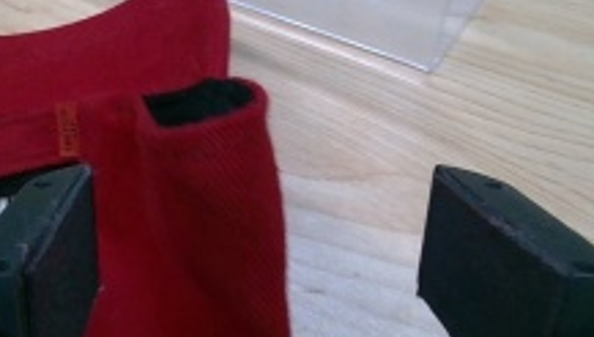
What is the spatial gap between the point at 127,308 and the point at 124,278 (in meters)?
0.01

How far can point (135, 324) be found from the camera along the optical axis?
0.551 ft

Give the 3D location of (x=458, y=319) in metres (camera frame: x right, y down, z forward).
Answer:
(0.025, 0.024, 0.097)

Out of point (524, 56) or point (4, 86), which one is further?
point (524, 56)

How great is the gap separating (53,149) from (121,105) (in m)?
0.03

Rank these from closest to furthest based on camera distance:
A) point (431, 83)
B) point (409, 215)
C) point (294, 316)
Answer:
point (294, 316), point (409, 215), point (431, 83)

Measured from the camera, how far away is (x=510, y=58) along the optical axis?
256 mm

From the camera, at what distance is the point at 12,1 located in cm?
28.0

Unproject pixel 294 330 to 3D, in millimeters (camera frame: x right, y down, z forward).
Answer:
(-1, 49, 181)

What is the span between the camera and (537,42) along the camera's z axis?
0.26 m

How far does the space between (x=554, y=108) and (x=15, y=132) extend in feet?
0.64

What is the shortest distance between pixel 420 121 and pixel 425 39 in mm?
32

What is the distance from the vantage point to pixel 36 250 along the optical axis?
0.07 meters

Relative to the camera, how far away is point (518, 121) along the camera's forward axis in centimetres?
23.5

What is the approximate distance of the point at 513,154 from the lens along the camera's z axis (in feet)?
0.74

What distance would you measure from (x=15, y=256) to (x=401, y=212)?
155 mm

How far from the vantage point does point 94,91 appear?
223mm

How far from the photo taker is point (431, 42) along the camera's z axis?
237 millimetres

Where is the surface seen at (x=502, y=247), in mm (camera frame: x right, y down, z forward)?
(28, 11, 87)

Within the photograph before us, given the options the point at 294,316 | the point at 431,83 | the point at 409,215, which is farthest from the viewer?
the point at 431,83

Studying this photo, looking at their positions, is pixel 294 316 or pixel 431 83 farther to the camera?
pixel 431 83

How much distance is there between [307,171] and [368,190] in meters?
0.02
